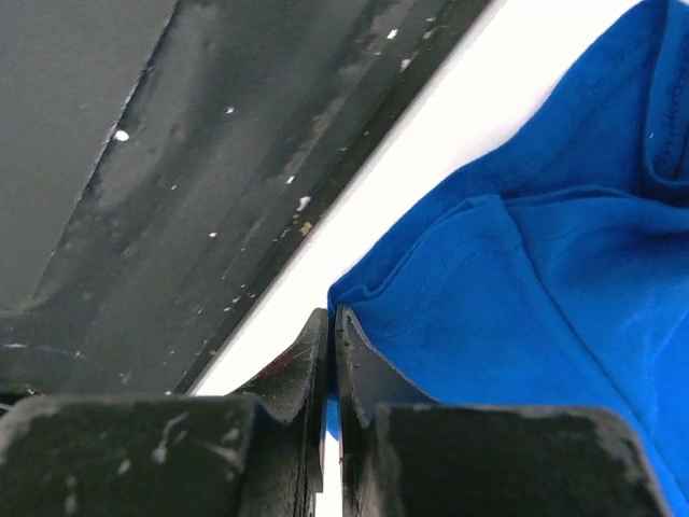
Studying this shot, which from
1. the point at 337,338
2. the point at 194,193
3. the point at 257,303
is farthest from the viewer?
the point at 257,303

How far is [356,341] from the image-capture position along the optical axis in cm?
11.0

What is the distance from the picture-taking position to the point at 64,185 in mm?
130

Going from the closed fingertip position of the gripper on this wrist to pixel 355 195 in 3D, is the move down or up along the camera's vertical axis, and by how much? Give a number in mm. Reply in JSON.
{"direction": "up", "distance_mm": 43}

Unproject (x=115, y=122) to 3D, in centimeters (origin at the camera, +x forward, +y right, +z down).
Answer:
(12.3, -6.8, -4.1)

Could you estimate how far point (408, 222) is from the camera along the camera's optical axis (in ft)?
0.479

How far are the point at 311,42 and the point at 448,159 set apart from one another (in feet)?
0.188

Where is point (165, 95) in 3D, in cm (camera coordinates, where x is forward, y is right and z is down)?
(12.2, -5.2, -4.9)

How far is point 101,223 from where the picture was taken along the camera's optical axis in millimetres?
138

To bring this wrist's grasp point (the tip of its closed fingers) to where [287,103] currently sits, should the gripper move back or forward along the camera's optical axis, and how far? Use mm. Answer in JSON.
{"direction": "back", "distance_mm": 21}

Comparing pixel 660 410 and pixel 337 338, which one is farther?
pixel 660 410

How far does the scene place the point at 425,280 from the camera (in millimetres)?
152

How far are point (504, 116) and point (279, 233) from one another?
3.33 inches

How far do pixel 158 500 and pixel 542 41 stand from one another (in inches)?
5.89

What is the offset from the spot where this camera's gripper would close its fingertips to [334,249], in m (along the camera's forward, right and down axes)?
(0.004, 0.000, -0.025)

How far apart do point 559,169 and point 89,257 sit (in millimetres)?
162

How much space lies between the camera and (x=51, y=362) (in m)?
0.161

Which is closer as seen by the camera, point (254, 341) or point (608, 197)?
point (608, 197)

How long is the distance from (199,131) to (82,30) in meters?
0.038

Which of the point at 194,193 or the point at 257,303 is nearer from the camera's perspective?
the point at 194,193

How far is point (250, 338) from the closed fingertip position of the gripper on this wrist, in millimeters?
40

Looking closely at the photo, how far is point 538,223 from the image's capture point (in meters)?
0.143

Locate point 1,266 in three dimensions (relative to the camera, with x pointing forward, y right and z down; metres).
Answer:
(0.142, -0.116, 0.002)

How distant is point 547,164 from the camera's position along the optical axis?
0.462 ft

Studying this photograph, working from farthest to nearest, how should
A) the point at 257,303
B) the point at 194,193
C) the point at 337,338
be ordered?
the point at 257,303 → the point at 194,193 → the point at 337,338

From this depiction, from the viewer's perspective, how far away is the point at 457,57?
5.04 inches

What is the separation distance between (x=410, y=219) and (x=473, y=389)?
0.075 m
